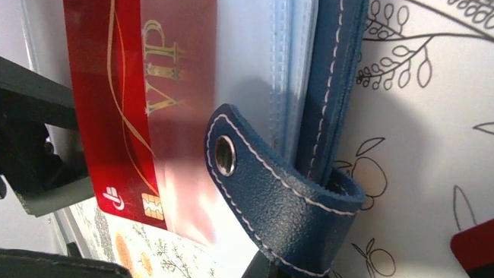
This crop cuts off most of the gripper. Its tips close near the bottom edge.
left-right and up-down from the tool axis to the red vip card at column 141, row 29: left: 45 millimeters / up: 62 millimeters
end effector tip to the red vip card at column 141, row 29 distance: 83 millimeters
